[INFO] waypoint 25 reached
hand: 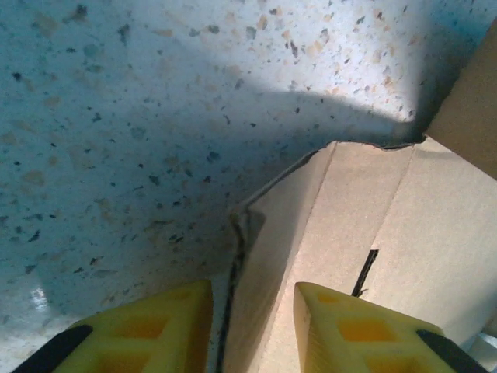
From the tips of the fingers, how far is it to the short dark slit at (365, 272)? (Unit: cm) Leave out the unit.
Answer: 8.2
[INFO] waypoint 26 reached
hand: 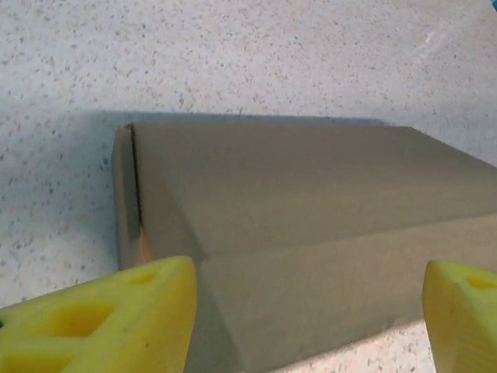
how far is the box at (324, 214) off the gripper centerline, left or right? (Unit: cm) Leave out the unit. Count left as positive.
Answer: -0.7
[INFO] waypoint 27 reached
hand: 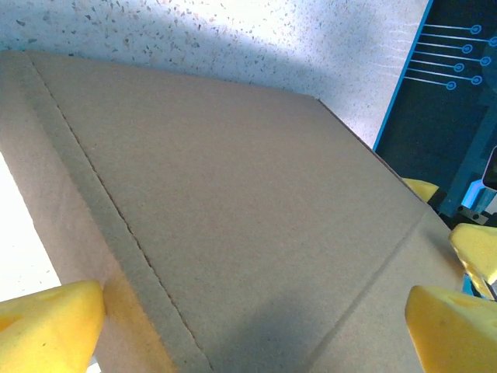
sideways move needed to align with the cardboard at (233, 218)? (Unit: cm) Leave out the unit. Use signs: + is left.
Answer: +0.8
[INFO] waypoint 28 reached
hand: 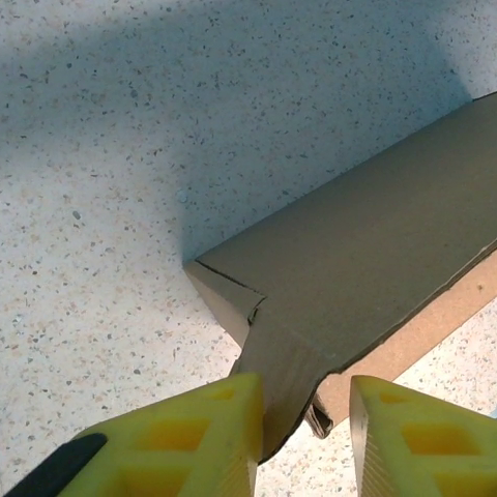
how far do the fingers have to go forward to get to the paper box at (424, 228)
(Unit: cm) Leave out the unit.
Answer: 5.0
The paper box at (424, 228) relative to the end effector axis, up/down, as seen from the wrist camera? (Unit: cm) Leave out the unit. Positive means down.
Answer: -2.0
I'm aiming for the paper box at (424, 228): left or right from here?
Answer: right
